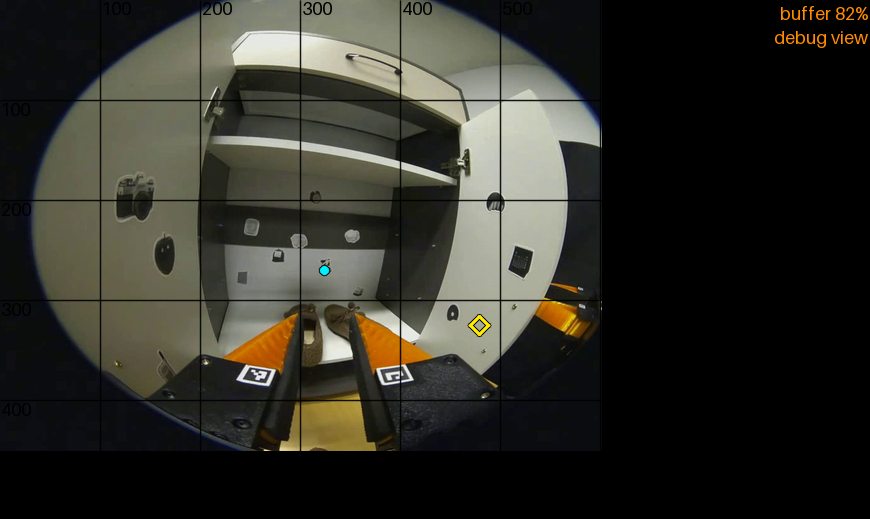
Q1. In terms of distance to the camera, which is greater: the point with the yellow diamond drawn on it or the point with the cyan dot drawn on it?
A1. The point with the cyan dot drawn on it.

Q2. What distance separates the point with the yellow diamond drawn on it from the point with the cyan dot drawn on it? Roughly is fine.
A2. Around 456 mm.

